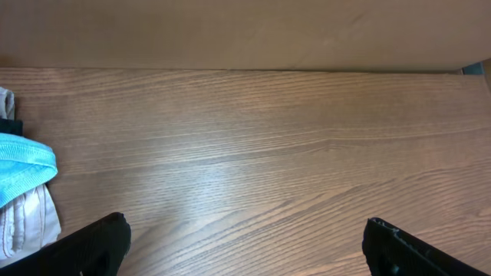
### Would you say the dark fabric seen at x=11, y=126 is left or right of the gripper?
Left.

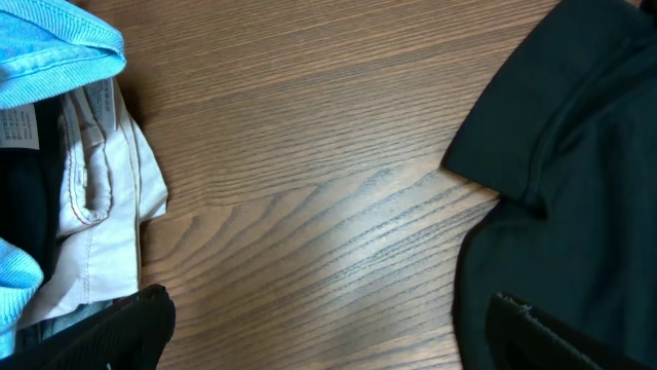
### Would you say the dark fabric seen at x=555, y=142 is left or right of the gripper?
Right.

